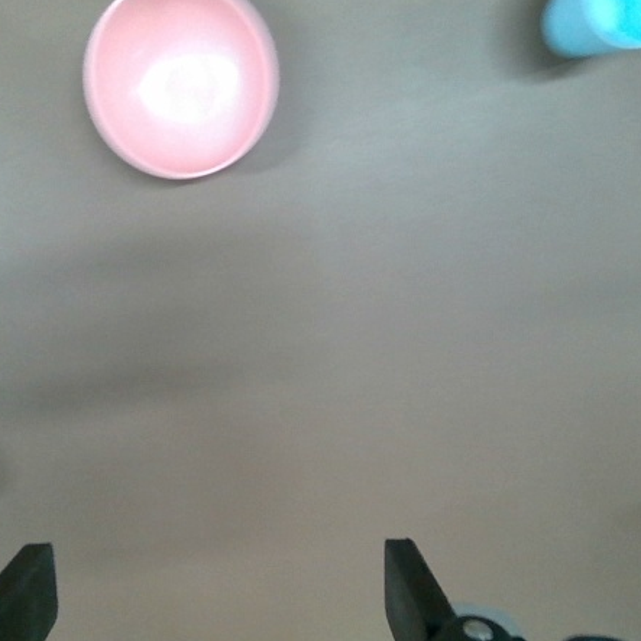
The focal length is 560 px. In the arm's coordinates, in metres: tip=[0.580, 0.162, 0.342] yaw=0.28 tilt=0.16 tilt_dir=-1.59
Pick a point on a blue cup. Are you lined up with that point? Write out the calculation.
Blue cup: at (582, 23)
Going straight down, the gripper lands at: (261, 305)
Offset right in the image: about 0.225 m
Offset up in the image: about 0.209 m
Image right, in the arm's axes = (cos(yaw), sin(yaw)) = (cos(0.28), sin(0.28)) = (0.961, 0.276)
Image up, in the arm's axes = (-sin(yaw), cos(yaw)) = (-0.276, 0.961)
Move = offset right * image right + offset up * image up = 0.225 * (0.961, 0.276) + 0.209 * (-0.276, 0.961) = (0.159, 0.263) m
New position = tip + move = (0.580, 0.162) + (0.159, 0.263) = (0.739, 0.425) m
Distance to move = sqrt(0.159^2 + 0.263^2) = 0.307 m
Lined up (within 0.02 m)? 0.307 >= 0.02, so no
